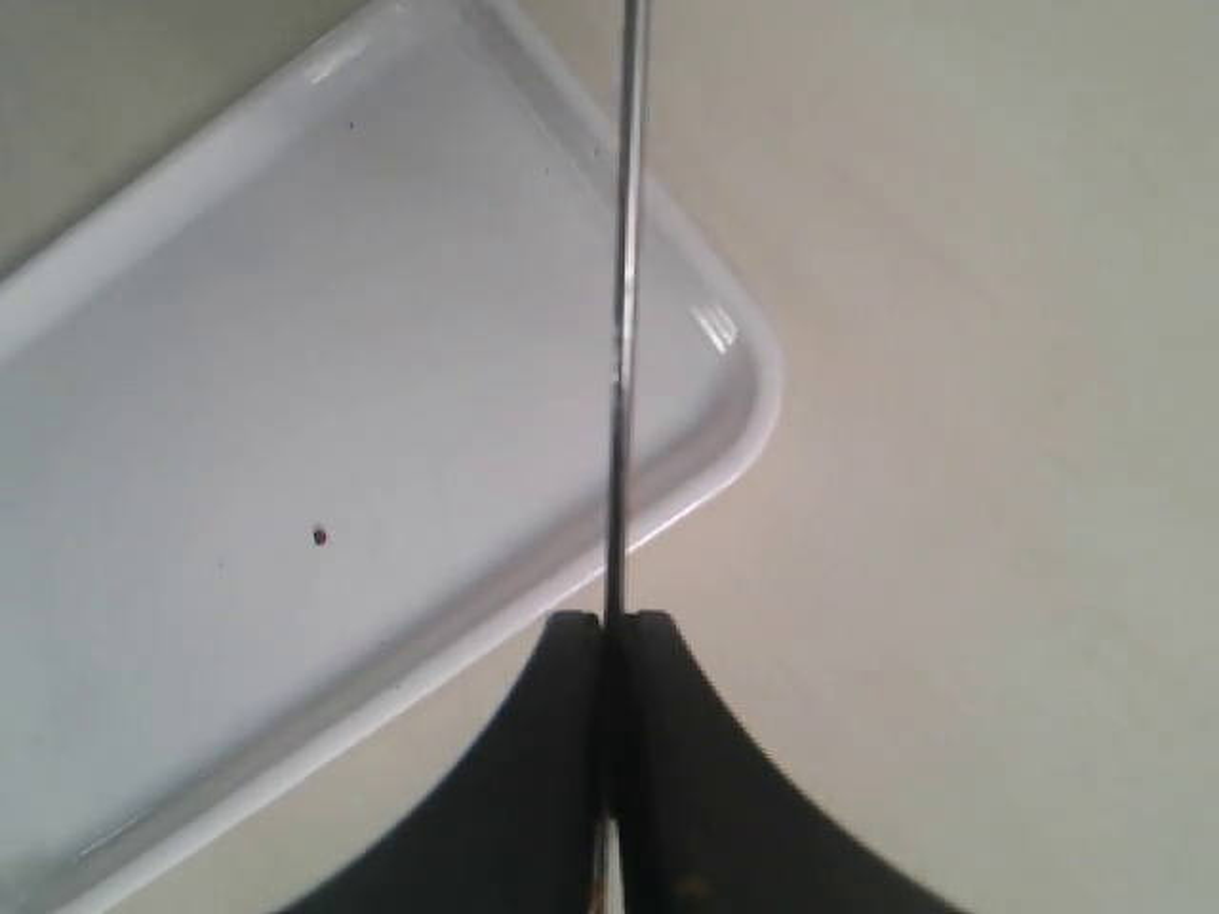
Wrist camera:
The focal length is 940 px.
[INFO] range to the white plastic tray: 267 millimetres
